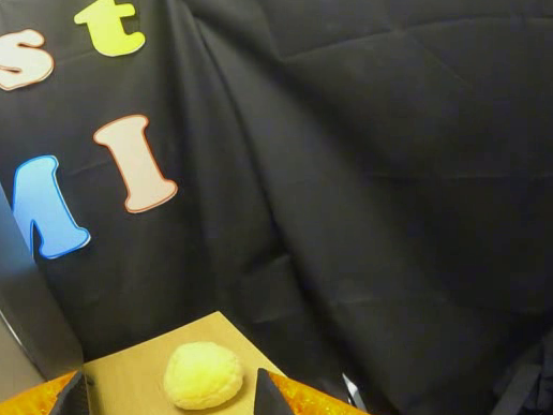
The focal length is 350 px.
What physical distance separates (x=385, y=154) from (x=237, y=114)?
1.349 ft

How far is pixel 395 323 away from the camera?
2.836 feet

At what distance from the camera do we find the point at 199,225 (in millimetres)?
962

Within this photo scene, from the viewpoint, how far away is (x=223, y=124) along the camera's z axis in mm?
928

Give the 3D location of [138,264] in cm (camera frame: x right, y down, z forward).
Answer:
(-37.2, 17.6, 86.1)

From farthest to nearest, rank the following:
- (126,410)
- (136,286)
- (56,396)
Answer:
(136,286) → (126,410) → (56,396)

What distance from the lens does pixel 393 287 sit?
0.848 metres

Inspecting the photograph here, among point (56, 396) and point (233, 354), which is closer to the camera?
point (56, 396)

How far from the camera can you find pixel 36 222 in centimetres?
70.3

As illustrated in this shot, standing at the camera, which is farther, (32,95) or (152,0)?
(152,0)

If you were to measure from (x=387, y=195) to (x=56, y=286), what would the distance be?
0.879 m

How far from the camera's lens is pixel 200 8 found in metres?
0.856

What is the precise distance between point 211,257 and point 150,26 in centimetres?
84.9

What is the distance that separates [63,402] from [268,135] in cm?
83.1

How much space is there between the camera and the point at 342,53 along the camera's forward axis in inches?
28.15

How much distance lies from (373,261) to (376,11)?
0.676 m

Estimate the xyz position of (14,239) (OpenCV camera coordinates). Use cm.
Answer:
(-47.9, 6.1, 49.2)

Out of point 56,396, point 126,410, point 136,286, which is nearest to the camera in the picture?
point 56,396

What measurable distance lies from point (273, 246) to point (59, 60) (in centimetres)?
87.4

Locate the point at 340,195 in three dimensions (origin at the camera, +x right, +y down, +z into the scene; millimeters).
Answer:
(160, -34, 838)

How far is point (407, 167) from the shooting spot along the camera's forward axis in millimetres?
743

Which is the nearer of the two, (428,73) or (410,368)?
(428,73)

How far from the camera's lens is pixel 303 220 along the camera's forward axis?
0.893 metres
